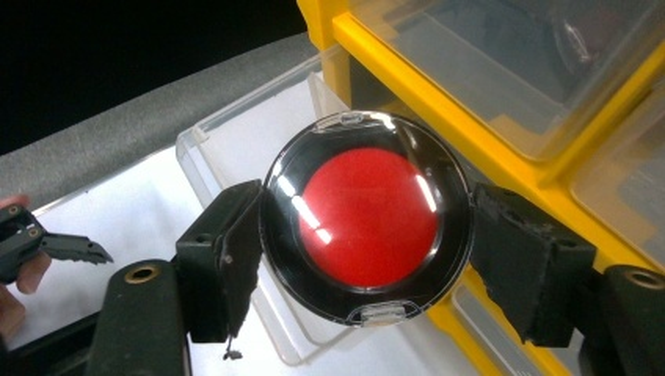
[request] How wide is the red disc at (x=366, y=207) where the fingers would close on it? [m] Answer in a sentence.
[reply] The width of the red disc at (x=366, y=207) is 0.034 m.
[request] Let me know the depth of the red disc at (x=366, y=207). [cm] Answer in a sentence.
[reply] The estimated depth of the red disc at (x=366, y=207) from the camera is 8.4 cm.
